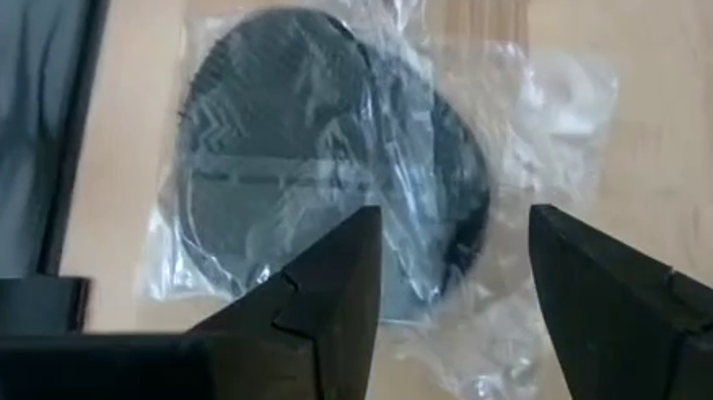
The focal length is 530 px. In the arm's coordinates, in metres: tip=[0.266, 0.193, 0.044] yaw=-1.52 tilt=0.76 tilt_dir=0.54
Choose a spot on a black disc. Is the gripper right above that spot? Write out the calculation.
Black disc: pixel (323, 134)
Spot straight below the gripper: (507, 246)
Offset right in the picture ≈ -0.048 m
Offset up in the picture ≈ 0.033 m
Picture right, in the arm's axes = (cos(yaw), sin(yaw)) = (cos(-1.52), sin(-1.52)) = (0.051, -0.999)
Picture up, in the arm's axes = (-sin(yaw), cos(yaw)) = (0.999, 0.051)
Move = offset right × picture right + offset up × picture up = -0.048 × (0.051, -0.999) + 0.033 × (0.999, 0.051) = (0.031, 0.050) m
Goal = tip + move = (0.266, 0.193) + (0.031, 0.050) = (0.297, 0.243) m
Distance to move = √(0.031² + 0.050²) = 0.059 m
Lined up (within 0.02 m)? 0.059 ≥ 0.02, so no
